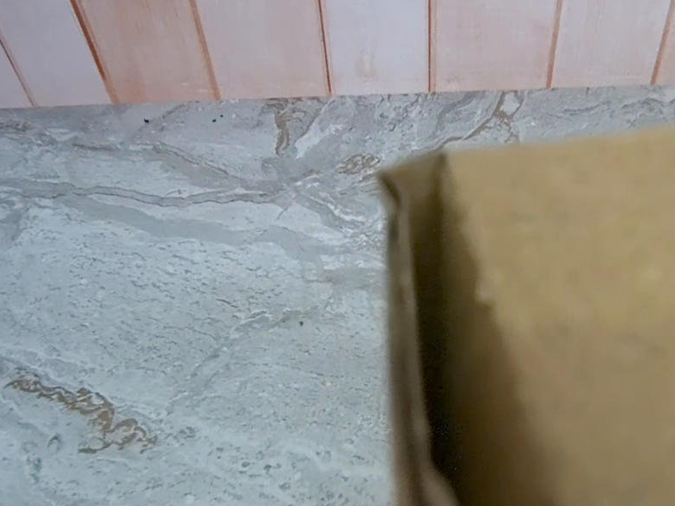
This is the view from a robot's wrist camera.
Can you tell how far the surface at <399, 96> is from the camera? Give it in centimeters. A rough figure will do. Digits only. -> 38
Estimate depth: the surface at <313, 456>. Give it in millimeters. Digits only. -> 208
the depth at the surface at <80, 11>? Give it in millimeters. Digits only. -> 390
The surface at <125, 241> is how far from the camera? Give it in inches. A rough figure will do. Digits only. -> 12
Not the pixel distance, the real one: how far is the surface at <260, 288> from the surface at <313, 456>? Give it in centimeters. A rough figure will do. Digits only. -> 9
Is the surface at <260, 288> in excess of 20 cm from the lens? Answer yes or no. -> Yes
